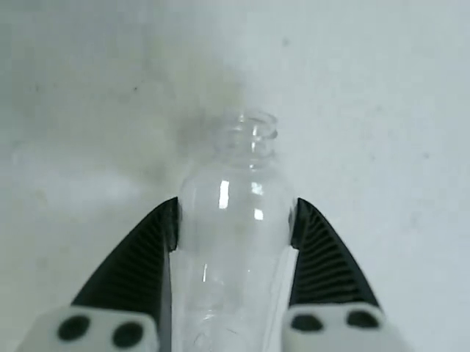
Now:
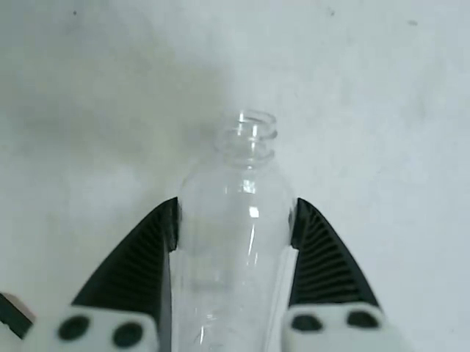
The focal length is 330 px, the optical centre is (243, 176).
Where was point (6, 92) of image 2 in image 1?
[25, 132]
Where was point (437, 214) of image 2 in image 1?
[415, 308]
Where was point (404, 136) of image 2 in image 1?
[402, 238]
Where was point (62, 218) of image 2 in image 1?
[55, 262]
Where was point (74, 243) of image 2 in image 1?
[62, 288]
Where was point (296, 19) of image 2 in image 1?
[330, 123]
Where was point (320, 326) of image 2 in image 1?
on the gripper
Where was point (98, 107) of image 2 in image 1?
[121, 164]
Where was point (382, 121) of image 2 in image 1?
[387, 222]
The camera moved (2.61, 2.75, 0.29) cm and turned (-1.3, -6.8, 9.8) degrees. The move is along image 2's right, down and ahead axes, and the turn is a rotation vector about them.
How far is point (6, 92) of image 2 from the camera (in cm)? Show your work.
In image 1: (25, 132)
Lens distortion: small
Corrected for the turn = (25, 132) rotated by (1.3, 6.8, -9.8) degrees = (72, 160)
Disparity in y = 160 - 92 = 68 px
Pixels from centre = 160 - 176 = -16 px
Depth = (focal length × move down - pixels from centre × move ahead) / disparity = (330 × 2.75 - (-16) × 0.29) / 68 = (907.5 - (-4.64)) / 68 = 912.14 / 68 = 13.4 cm
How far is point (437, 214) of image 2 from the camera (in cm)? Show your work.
In image 1: (415, 308)
Lens distortion: small
Corrected for the turn = (415, 308) rotated by (1.3, 6.8, -9.8) degrees = (488, 273)
Disparity in y = 273 - 214 = 59 px
Pixels from centre = 273 - 176 = 97 px
Depth = (focal length × move down - pixels from centre × move ahead) / disparity = (330 × 2.75 - 97 × 0.29) / 59 = (907.5 - 28.13) / 59 = 879.37 / 59 = 14.9 cm
